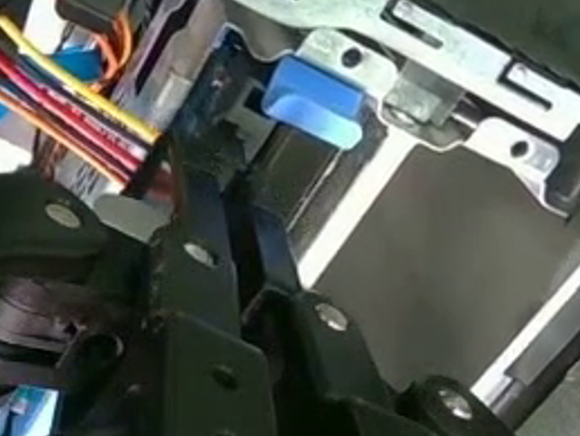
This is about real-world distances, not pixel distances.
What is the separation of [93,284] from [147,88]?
76 mm

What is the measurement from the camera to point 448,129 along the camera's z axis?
6.33 inches

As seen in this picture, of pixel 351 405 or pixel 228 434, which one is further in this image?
pixel 351 405

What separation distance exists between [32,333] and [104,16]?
4.8 centimetres

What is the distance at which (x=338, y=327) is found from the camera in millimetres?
126

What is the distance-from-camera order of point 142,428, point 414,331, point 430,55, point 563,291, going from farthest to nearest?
1. point 414,331
2. point 563,291
3. point 430,55
4. point 142,428

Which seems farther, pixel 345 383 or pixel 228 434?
pixel 345 383

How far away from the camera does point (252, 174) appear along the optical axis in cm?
15.9

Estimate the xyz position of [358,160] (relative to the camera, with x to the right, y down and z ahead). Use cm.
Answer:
(1.2, -1.0, 16.6)

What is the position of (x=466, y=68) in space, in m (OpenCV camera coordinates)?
(0.027, -0.023, 0.144)

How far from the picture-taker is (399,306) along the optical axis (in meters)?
0.248

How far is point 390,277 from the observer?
25.9 centimetres

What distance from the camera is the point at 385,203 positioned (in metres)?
0.283

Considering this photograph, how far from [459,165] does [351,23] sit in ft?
0.393

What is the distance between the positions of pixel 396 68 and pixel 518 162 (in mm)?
29

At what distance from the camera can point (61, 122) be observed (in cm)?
15.1

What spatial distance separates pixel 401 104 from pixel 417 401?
5.8cm

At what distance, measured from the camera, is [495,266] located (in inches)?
8.08

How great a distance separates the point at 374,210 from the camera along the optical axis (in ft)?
0.945

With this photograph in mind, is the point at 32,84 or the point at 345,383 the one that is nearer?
the point at 345,383

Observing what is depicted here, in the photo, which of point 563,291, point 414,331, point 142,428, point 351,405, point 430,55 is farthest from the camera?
point 414,331

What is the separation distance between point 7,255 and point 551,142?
0.104m

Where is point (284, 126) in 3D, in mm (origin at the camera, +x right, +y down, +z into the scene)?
(-1, -16, 159)
